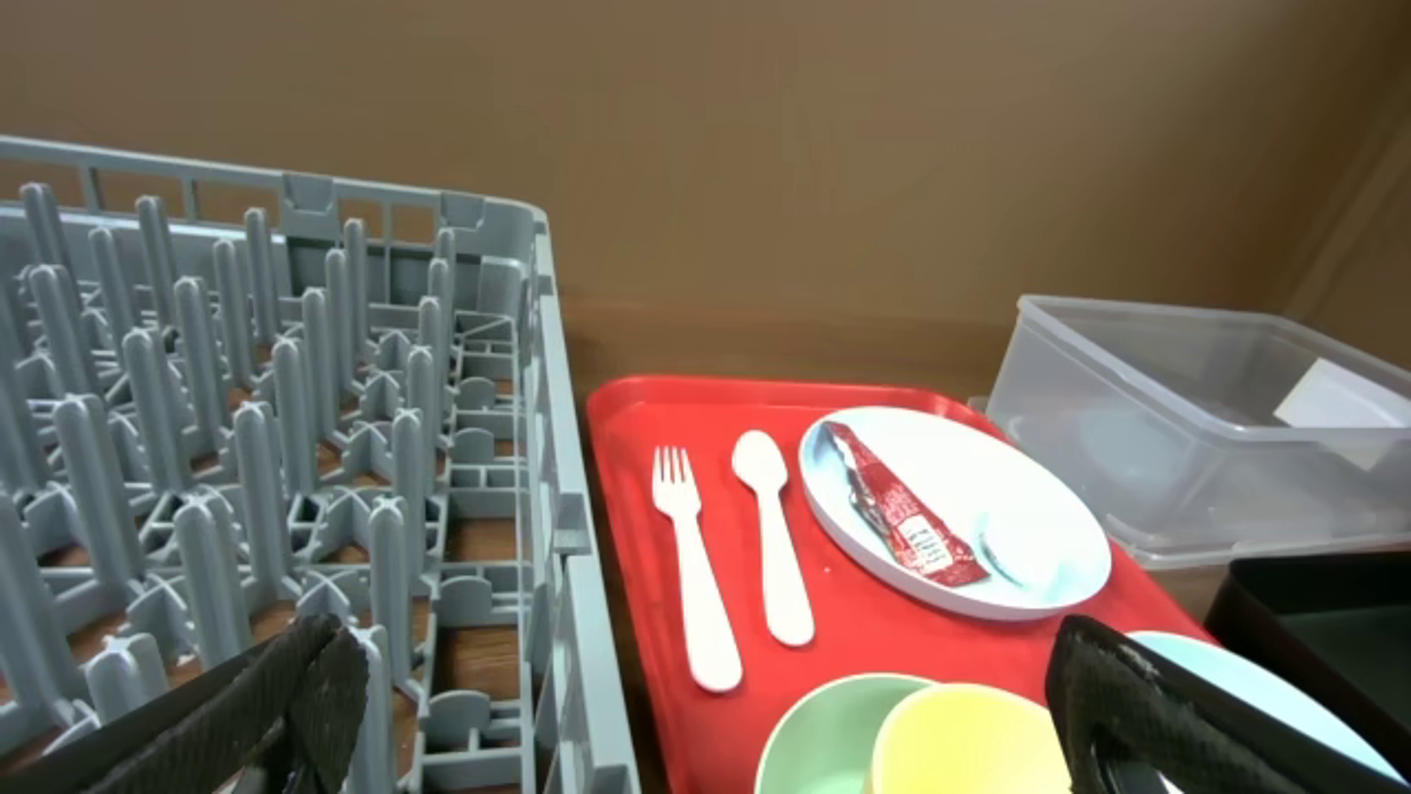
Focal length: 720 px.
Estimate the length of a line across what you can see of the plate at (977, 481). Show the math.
True span ~ 17.7 cm
Edge pixels: (802, 452), (1104, 582)
Apparent span = sqrt((1104 - 802)**2 + (582 - 452)**2) = 329 px
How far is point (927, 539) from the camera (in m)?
0.392
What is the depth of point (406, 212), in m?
0.476
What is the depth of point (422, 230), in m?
0.493
